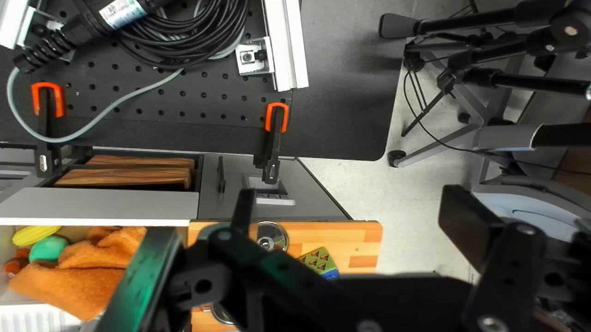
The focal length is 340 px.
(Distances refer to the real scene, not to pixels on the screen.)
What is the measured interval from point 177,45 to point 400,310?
0.381m

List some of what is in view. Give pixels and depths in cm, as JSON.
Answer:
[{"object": "white sink", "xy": [37, 318], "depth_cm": 61.9}, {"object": "black board", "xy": [194, 131], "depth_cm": 44.3}]

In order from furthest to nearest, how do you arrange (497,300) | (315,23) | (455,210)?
(315,23) → (455,210) → (497,300)

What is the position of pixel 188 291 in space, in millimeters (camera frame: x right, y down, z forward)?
(-32, 38, 103)

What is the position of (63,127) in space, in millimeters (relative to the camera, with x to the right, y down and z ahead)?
(-276, -46, 406)

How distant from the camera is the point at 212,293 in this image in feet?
0.345

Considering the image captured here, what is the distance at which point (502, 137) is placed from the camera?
0.790 metres

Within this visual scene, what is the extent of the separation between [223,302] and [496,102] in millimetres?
1322

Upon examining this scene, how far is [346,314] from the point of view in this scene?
0.072m

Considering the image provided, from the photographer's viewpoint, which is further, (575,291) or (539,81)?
(539,81)

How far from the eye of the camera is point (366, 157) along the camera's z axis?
50.8cm

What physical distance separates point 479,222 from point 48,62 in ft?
1.399

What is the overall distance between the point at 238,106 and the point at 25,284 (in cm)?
50.3

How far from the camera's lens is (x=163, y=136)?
437 millimetres

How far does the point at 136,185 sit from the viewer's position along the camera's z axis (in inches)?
32.85

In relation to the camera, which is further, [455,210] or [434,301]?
[455,210]

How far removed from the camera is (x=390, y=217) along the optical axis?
4.547 ft

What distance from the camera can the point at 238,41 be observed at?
405mm
